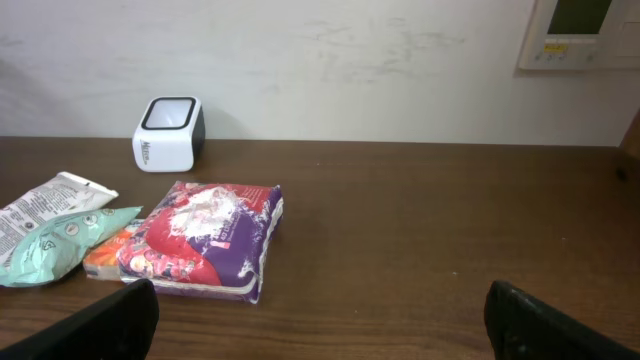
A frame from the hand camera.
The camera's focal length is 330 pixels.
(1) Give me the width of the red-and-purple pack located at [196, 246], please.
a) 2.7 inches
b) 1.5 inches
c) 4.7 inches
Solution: c) 4.7 inches
